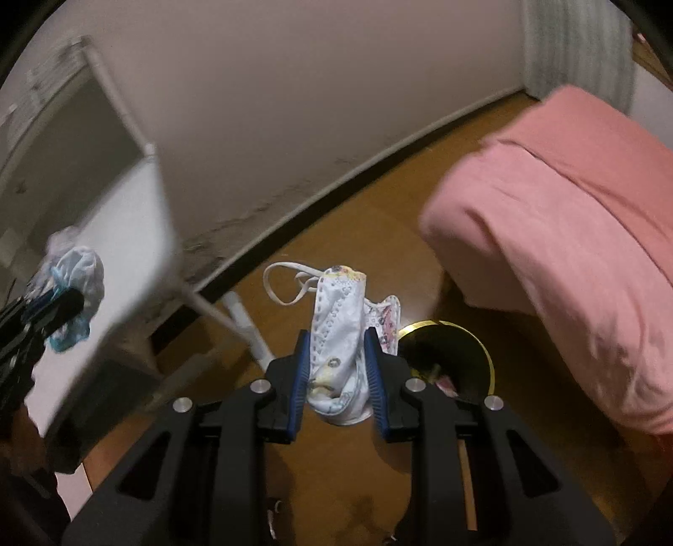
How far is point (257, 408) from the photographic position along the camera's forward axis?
0.069 meters

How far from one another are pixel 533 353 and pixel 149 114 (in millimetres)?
1301

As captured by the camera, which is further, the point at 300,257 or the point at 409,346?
the point at 300,257

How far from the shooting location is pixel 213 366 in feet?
2.703

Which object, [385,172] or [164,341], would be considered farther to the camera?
[385,172]

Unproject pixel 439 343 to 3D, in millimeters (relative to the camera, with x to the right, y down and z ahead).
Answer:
(250, 170, 592)

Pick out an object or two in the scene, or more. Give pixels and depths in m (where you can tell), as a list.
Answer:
- round black bin (454, 360): 0.613 m
- bed (589, 219)
- wooden floor (336, 234): 1.019 m

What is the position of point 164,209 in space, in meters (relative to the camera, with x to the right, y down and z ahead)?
(-0.194, -0.074, 0.233)

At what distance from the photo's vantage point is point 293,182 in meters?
0.901

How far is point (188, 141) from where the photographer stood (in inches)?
22.21

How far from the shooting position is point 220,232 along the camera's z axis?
2.710ft

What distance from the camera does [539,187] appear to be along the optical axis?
0.411m

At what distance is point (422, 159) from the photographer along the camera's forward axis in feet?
3.888

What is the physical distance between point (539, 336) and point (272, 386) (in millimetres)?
638

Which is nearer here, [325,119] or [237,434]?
[237,434]

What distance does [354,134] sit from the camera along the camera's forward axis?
3.044ft

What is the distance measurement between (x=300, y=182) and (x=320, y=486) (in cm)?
103.0

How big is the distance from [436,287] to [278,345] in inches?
21.88
